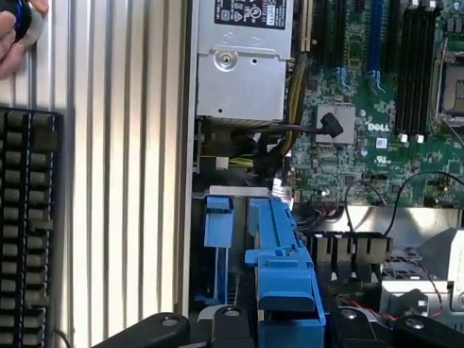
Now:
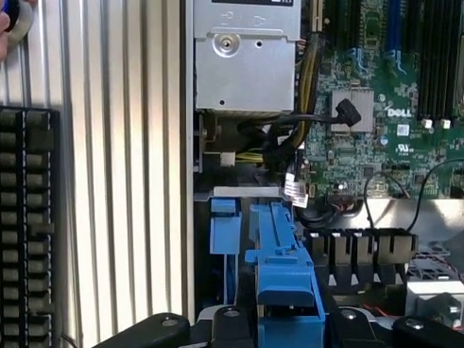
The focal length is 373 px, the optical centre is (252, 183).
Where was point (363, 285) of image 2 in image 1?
[341, 281]
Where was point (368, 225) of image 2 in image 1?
[348, 229]
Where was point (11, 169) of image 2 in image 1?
[16, 167]
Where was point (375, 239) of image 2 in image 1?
[354, 241]
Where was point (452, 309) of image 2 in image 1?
[420, 303]
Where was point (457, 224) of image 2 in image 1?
[430, 231]
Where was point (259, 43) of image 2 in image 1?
[254, 61]
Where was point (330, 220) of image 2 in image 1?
[313, 224]
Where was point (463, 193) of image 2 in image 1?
[435, 202]
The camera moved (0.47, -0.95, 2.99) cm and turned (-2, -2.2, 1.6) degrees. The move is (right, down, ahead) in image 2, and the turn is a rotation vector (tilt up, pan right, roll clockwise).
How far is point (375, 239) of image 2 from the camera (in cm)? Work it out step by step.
Match in image 1: (354, 241)
Lens distortion: small
Without the rotation = (354, 241) rotated by (2, 2.2, -1.6) degrees = (370, 225)
Parallax in y = 225 - 239 = -14 px
Pixels from centre = 225 - 183 = 42 px
Depth = (focal length × move down - pixels from centre × move ahead) / parallax = (373 × (-0.95) - 42 × 2.99) / (-14) = (-354.35 - 125.58) / (-14) = -479.93 / (-14) = 34.3 cm
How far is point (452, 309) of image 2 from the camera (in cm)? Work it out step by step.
Match in image 1: (420, 303)
Lens distortion: small
Without the rotation = (420, 303) rotated by (2, 2.2, -1.6) degrees = (439, 286)
Parallax in y = 286 - 309 = -23 px
Pixels from centre = 286 - 183 = 103 px
Depth = (focal length × move down - pixels from centre × move ahead) / parallax = (373 × (-0.95) - 103 × 2.99) / (-23) = (-354.35 - 307.97) / (-23) = -662.32 / (-23) = 28.8 cm
